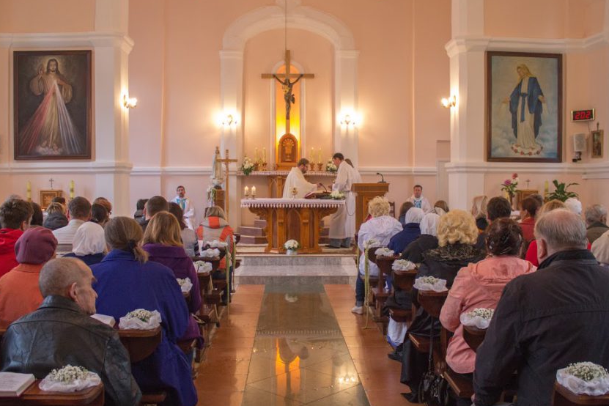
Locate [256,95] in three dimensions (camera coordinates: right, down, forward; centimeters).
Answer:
(-128, -283, 1617)

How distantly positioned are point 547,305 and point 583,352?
214mm

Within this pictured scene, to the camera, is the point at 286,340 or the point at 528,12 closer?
the point at 286,340

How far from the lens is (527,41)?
34.6 ft

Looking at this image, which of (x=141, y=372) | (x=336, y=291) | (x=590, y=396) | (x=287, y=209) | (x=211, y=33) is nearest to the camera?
(x=590, y=396)

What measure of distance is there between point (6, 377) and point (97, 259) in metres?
2.80

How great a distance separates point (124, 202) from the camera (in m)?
10.5

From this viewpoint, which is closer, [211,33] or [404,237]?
[404,237]

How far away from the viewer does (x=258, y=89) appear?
16.2m

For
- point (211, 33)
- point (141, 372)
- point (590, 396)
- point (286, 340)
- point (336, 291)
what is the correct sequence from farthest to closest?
point (211, 33) → point (336, 291) → point (286, 340) → point (141, 372) → point (590, 396)

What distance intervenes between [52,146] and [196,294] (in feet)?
22.2

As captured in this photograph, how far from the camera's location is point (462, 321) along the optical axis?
10.7 feet

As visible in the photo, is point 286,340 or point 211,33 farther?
point 211,33

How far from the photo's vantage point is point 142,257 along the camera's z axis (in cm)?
363

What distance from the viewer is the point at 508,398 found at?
361 centimetres

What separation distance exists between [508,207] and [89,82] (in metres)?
7.50

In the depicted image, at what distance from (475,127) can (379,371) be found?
249 inches

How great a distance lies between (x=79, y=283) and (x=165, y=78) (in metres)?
13.1

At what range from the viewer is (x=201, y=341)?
4.31 m

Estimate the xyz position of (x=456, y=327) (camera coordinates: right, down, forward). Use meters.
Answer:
(0.89, 0.73, 3.62)

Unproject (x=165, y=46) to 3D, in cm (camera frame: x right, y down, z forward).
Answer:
(-341, -383, 1500)

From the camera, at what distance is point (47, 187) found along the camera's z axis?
33.7ft

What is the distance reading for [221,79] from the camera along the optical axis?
49.5ft
